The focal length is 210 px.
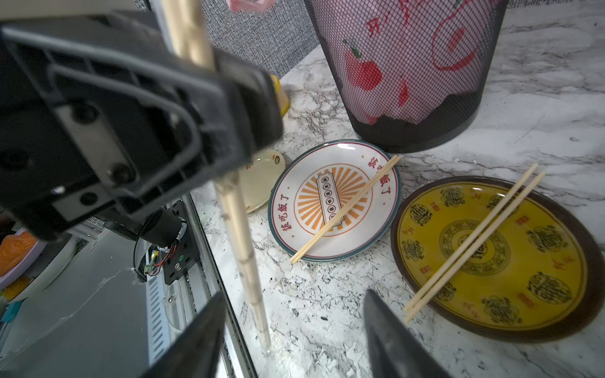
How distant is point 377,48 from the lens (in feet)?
0.73

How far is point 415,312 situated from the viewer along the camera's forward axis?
19.0 cm

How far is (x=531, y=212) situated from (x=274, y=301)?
0.29m

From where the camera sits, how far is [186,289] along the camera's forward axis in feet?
1.18

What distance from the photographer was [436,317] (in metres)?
0.20

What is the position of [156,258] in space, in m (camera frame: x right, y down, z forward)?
(-0.281, 0.142, 0.430)

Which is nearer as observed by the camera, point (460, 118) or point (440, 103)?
point (440, 103)

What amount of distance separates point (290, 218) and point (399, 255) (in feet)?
0.53

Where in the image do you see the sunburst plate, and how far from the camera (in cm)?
(287, 209), 35.0 cm

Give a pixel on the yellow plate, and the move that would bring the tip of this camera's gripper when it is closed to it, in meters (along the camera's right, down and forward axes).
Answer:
(540, 294), offset (0.204, 0.036, 0.081)

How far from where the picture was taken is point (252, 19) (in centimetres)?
66.0

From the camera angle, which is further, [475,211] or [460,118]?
[460,118]

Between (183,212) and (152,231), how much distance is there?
0.310 feet

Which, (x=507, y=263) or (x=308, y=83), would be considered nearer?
(x=507, y=263)

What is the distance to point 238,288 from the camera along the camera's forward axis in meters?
0.32

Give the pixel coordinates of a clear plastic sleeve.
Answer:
(264,334)

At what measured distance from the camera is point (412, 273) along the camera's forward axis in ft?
0.72

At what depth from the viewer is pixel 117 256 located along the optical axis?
0.51 metres

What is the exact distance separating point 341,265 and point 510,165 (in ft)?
0.75

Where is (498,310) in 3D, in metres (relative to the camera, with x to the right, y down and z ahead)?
(0.175, 0.101, 0.181)
